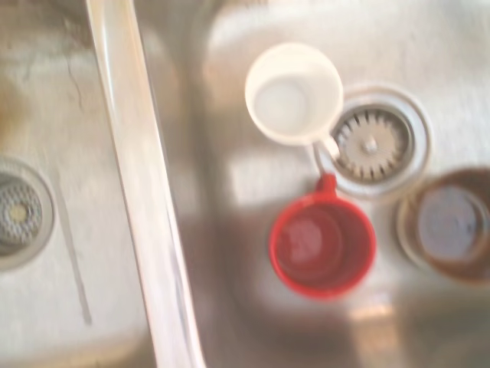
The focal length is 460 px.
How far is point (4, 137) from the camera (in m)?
0.486
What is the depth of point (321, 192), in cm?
43.3
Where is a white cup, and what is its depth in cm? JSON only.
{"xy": [294, 93], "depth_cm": 47.8}
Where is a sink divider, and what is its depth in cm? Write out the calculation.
Position in the image: (145, 199)
Edges: (123, 188), (167, 179)
Apparent size = √((167 - 123)² + (188 - 179)²) = 45 px
True size ≈ 2.7 cm
Depth = focal length × true size / apparent size = 460 × 2.7 / 45 = 27.6 cm
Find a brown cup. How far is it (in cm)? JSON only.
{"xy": [449, 221], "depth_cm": 48.4}
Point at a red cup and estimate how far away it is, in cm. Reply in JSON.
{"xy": [321, 244], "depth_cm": 49.3}
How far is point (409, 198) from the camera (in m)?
0.479
